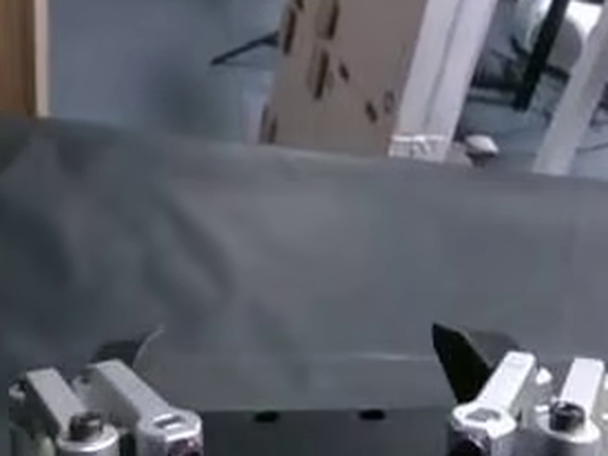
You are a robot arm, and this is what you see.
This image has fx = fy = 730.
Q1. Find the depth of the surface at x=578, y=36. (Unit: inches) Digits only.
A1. 101.6

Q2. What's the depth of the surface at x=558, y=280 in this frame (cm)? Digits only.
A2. 39.4

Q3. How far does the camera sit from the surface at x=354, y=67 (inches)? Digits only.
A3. 51.5

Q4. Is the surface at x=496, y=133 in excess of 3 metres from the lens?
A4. No.

